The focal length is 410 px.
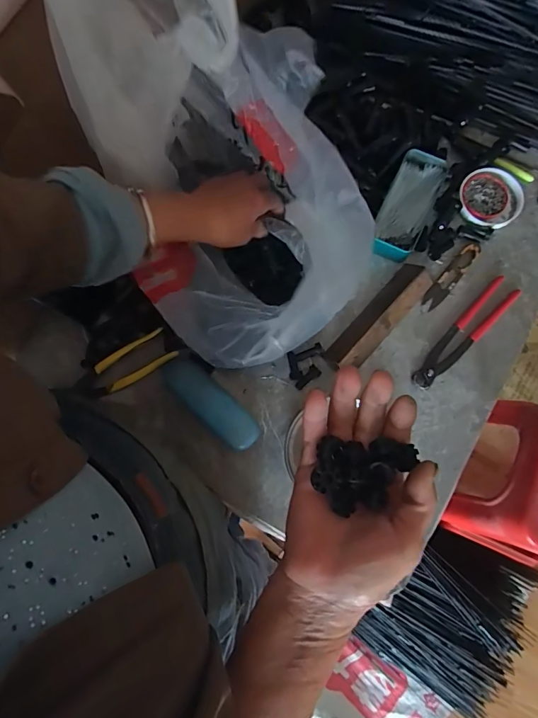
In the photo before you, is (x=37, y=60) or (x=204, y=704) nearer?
(x=204, y=704)

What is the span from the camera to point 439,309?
587mm

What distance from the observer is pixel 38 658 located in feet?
0.490

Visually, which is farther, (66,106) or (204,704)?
(66,106)

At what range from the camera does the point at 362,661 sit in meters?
1.244

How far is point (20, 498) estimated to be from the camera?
0.621 ft

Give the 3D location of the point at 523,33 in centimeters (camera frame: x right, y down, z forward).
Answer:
(40.0, -51.1, 64.0)

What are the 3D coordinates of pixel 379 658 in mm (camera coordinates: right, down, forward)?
(338, 912, 1241)

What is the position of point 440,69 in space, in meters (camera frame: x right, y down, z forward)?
(0.272, -0.458, 0.645)

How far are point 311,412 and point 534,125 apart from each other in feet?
2.209

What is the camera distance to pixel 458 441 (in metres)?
0.551

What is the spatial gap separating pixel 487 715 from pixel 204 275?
1.547 m

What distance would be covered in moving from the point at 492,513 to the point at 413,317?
621mm

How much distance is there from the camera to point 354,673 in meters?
1.238

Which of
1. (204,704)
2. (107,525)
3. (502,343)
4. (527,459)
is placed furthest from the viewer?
(527,459)

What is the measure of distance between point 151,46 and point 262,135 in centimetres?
11.1

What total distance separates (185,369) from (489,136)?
0.598 meters

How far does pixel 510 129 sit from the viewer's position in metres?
0.643

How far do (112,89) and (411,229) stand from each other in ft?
1.394

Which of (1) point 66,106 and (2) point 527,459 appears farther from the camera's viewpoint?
(2) point 527,459

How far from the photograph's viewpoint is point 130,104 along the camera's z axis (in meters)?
0.316

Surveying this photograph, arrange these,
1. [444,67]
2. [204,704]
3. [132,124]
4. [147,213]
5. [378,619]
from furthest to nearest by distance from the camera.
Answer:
[378,619] > [444,67] > [147,213] > [132,124] > [204,704]

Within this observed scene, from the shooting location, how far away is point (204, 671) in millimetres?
196
